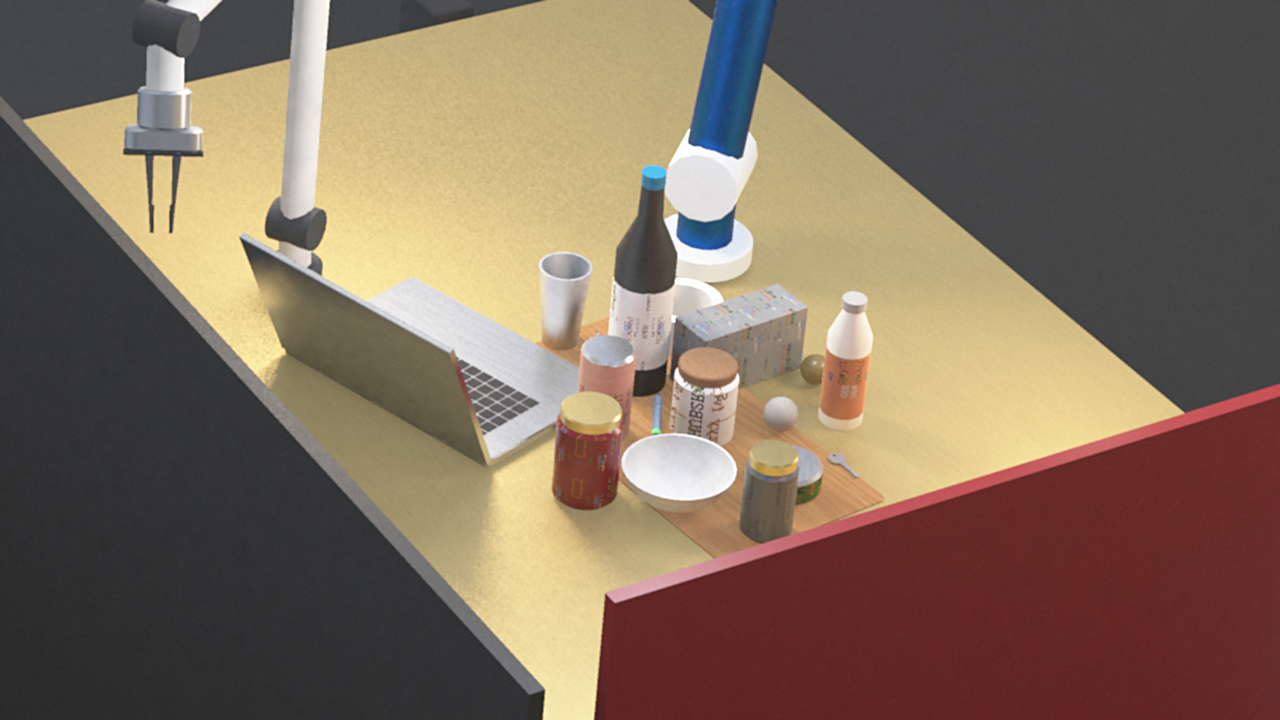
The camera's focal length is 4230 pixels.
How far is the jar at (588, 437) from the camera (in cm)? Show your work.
Physical size ~ 13.9 cm
Edges: (582, 509), (592, 392)
Apparent size = sqrt((592 - 582)**2 + (509 - 392)**2) = 117 px
Depth = focal length * physical size / apparent size = 4230 * 13.9 / 117 = 502.5 cm
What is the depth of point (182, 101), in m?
4.907
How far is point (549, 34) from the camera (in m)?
5.953
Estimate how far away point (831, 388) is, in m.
5.156
